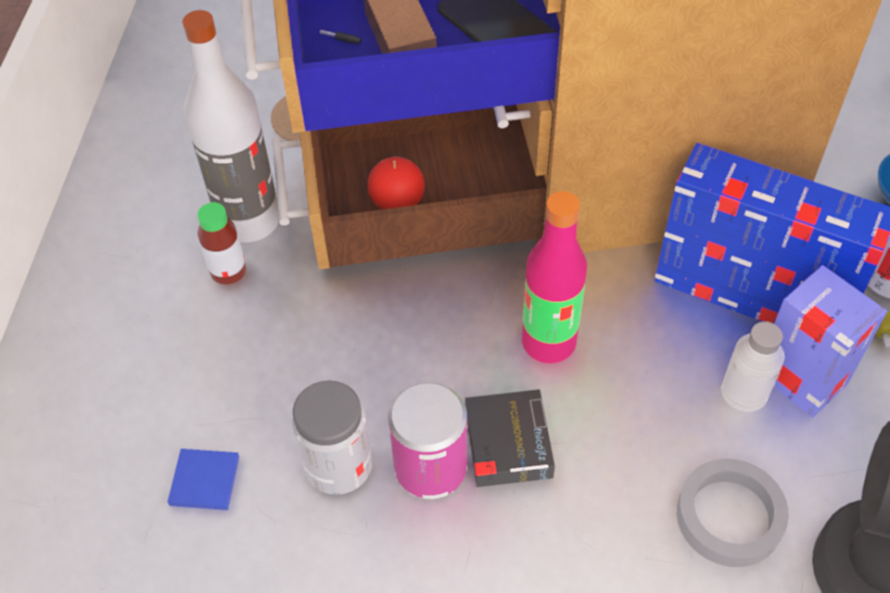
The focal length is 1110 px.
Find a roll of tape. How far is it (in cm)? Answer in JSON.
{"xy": [749, 481], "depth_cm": 110.0}
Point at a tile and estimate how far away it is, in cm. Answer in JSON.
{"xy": [203, 479], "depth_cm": 111.9}
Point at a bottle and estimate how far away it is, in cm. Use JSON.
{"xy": [228, 135], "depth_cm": 116.2}
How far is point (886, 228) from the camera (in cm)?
108.0
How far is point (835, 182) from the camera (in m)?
1.342
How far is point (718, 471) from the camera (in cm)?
109.7
